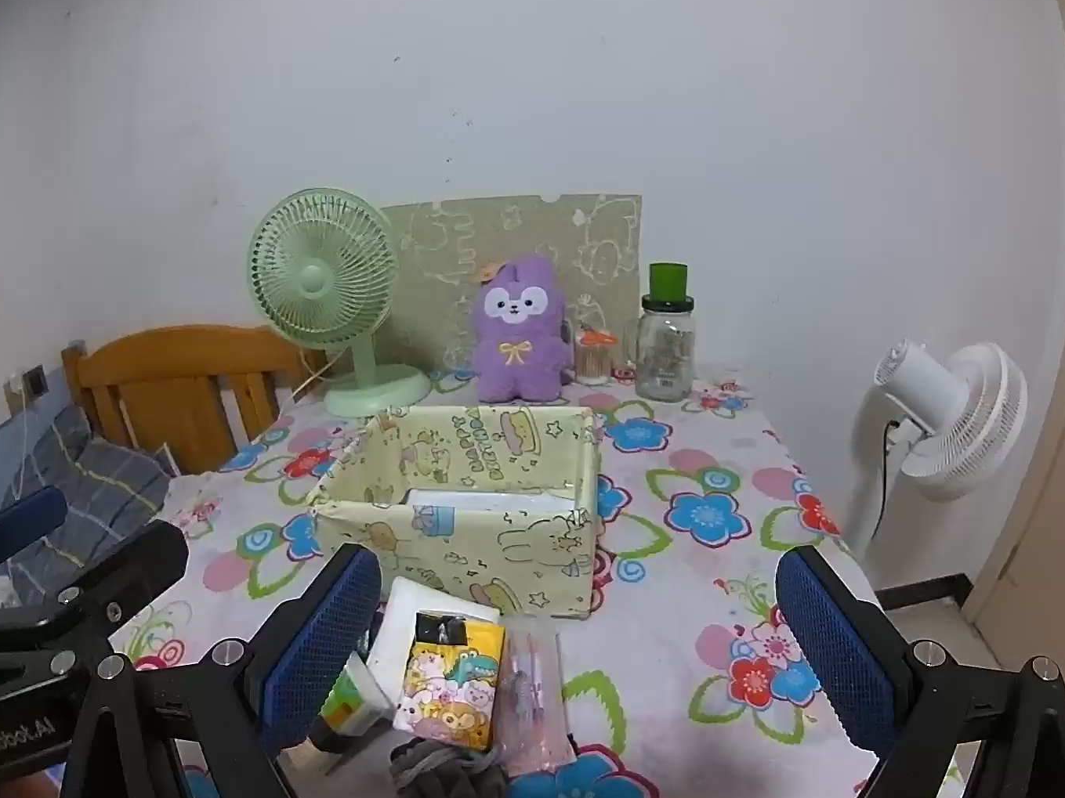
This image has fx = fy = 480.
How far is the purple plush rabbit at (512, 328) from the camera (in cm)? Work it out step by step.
Real size ≈ 12.6 cm
Opposite edges: (474, 329), (561, 327)
Size in the image = √((561 − 474)² + (329 − 327)²) = 87 px
Distance = focal length × real size / size in the image = 480 × 12.6 / 87 = 69.5 cm
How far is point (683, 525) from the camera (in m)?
0.418
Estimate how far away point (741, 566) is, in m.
0.365
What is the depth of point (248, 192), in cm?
66.3
